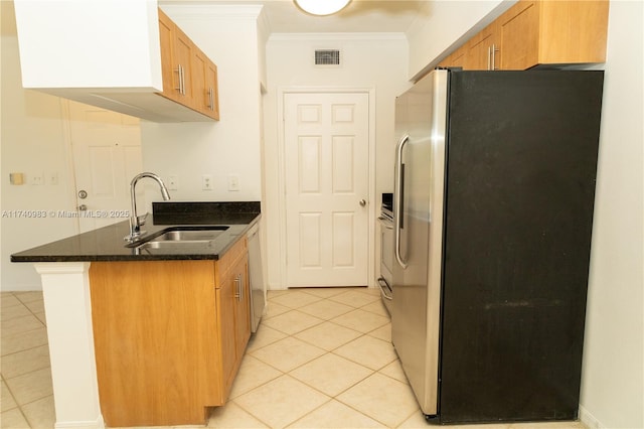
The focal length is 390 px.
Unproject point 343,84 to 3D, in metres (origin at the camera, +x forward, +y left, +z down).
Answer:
(3.86, -0.21, -1.28)

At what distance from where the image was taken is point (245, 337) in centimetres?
253

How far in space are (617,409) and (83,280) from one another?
2.44 meters

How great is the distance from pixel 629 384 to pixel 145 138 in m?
3.45

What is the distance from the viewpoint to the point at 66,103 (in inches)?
151

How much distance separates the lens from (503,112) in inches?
69.7

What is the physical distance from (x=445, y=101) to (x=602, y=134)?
0.75 meters

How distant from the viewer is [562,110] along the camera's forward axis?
1.78 m

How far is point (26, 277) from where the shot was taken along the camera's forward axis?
13.1 feet

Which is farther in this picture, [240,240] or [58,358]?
[240,240]

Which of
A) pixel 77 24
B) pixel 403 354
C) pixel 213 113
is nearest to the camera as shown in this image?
pixel 77 24

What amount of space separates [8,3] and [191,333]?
2914 millimetres

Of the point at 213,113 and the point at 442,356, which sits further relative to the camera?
the point at 213,113

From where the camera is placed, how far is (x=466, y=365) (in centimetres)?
191

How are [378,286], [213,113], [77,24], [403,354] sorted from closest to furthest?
[77,24], [403,354], [213,113], [378,286]

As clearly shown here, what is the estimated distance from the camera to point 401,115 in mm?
2291

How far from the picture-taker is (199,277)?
1844mm

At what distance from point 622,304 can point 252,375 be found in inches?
77.7

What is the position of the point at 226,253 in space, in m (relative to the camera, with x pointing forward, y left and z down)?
(2.04, 0.49, 0.20)

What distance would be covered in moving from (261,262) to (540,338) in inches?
81.0

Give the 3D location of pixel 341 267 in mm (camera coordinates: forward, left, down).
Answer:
(4105, -205, 553)

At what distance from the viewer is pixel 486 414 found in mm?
1941

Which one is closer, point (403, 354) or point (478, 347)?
point (478, 347)
